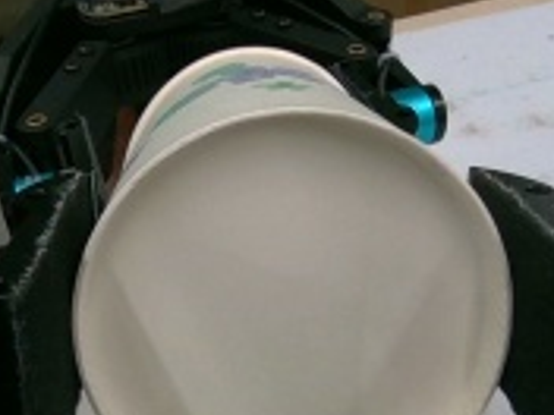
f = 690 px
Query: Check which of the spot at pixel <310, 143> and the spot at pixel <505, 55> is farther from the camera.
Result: The spot at pixel <505, 55> is the farther one.
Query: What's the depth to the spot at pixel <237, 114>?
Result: 7.9 centimetres or so.
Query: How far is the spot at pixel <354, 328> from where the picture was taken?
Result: Looks like 8.4 centimetres.
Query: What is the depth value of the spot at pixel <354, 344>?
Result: It's about 8.5 centimetres away.
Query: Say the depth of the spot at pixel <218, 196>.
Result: It's about 8.0 centimetres away.
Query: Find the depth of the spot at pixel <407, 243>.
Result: Roughly 8.3 centimetres from the viewpoint.
